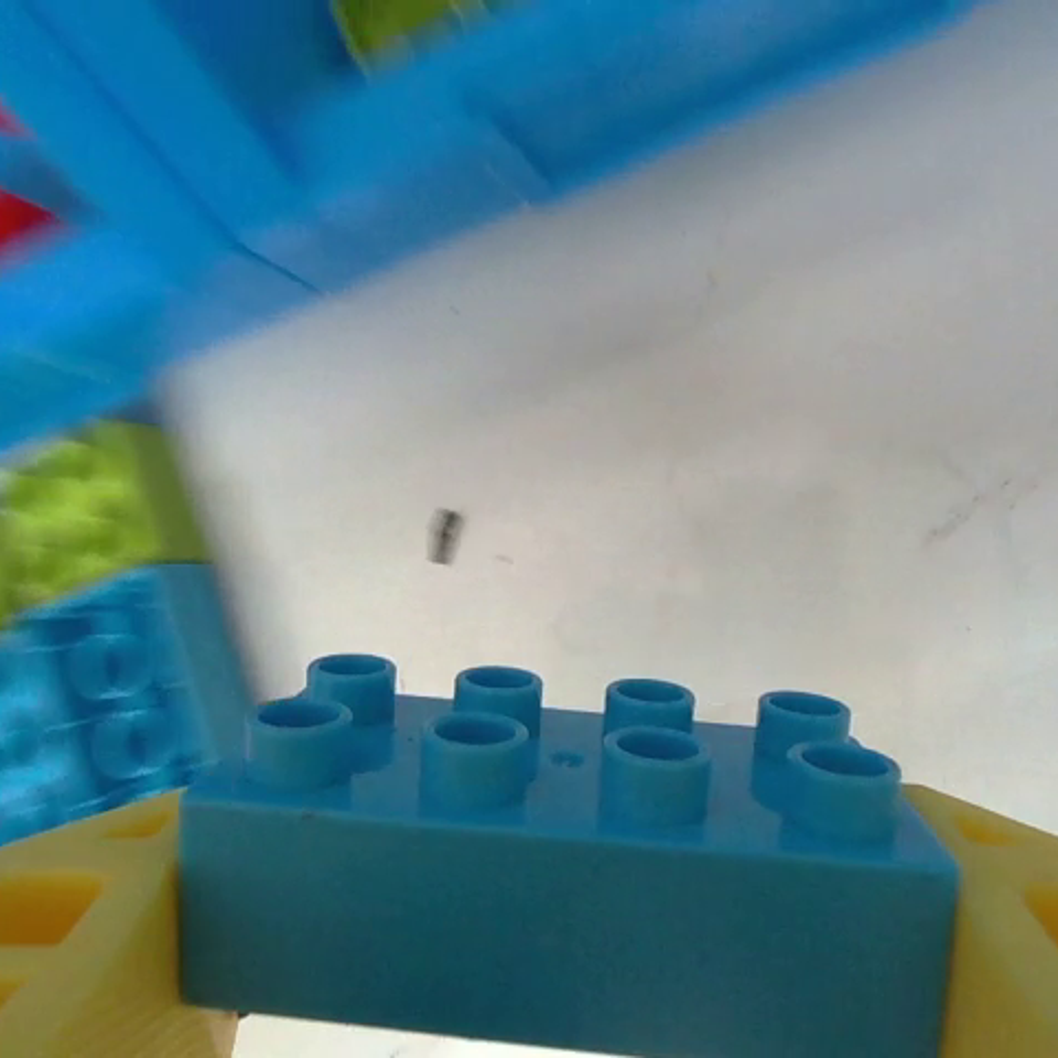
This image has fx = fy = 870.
Operator: If you use the long blue brick at (644, 887) as a reference, is the square green brick at (100, 508) on the left or the right in the photo?
Robot: Left.
Operator: To put the long blue brick at (644, 887) at the square green brick at (100, 508), which way in the frame must it move? Answer with up or down.
Robot: Up.
Operator: Would the gripper, opening to 9 centimeters, be too small for the square green brick at (100, 508)?
Robot: Nope.
Operator: The square green brick at (100, 508) stays put; to reach it, must the long blue brick at (644, 887) move farther from the camera or closer to it?
Robot: Farther.
